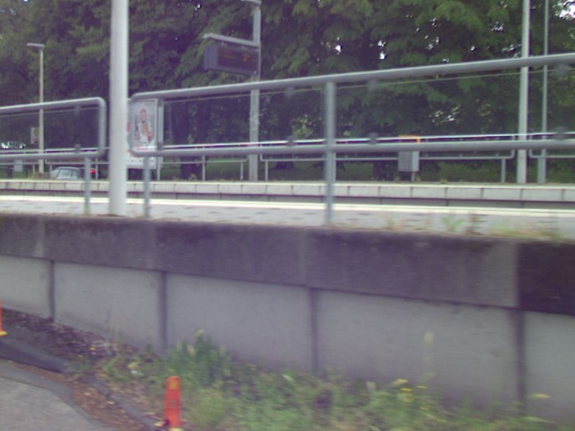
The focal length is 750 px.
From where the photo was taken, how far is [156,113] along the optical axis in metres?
19.4

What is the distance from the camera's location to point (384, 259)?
14.3 ft

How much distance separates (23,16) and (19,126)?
9981 millimetres

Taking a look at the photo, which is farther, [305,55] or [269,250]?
[305,55]

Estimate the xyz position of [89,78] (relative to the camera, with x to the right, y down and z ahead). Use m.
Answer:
(-8.34, -5.64, 30.77)

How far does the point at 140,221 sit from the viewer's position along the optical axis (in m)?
5.25

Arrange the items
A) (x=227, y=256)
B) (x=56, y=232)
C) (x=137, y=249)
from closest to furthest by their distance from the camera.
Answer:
(x=227, y=256), (x=137, y=249), (x=56, y=232)

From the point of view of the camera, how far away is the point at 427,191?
44.5 ft

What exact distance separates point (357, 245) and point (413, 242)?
0.99 feet

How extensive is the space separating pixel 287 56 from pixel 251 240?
22305 mm

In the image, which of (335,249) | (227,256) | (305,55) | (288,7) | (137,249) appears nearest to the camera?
(335,249)

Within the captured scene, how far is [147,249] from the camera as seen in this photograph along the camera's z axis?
5.24 meters

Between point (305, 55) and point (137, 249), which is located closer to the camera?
point (137, 249)

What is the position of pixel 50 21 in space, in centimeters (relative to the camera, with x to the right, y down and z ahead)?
(-1050, -839, 3178)

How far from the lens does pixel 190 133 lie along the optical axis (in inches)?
1492

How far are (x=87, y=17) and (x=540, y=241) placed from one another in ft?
106

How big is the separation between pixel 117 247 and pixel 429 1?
19765 millimetres

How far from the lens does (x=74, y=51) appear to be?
95.5 feet

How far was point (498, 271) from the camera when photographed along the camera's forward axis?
4.02 m

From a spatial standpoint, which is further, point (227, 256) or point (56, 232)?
point (56, 232)

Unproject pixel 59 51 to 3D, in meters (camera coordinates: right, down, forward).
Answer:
(-10.03, -7.05, 31.78)

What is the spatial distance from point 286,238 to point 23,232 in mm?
2471

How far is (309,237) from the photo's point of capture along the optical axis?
4.57 meters
